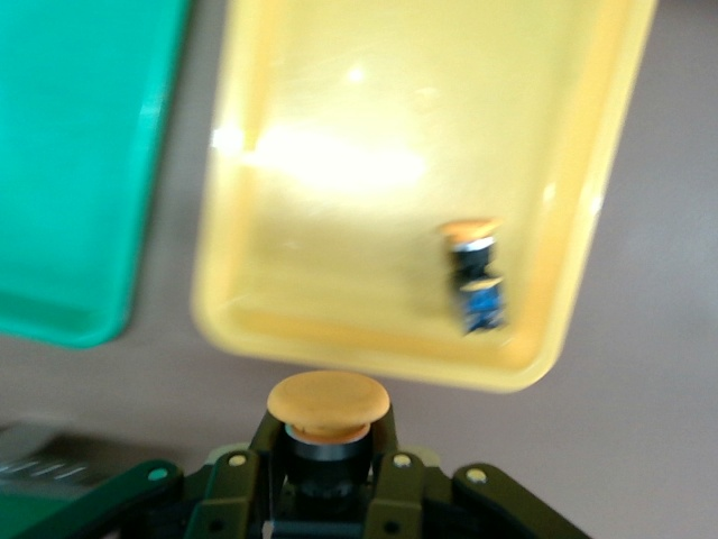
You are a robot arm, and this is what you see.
Okay, the spot at pixel column 411, row 233 versus the orange-capped button at column 329, row 405: which one's closer to the camera? Use a full sentence. -> Of the spot at pixel column 411, row 233 and the orange-capped button at column 329, row 405, the lower depth value goes to the orange-capped button at column 329, row 405.
Is the spot at pixel column 467, row 448 nearer than 40 inches to the camera or not? Yes or no? -> yes
How far away does the spot at pixel column 27, row 489 sit from the point where this was shot? Use a full sentence. -> The photo places the spot at pixel column 27, row 489 at a depth of 10.5 inches.
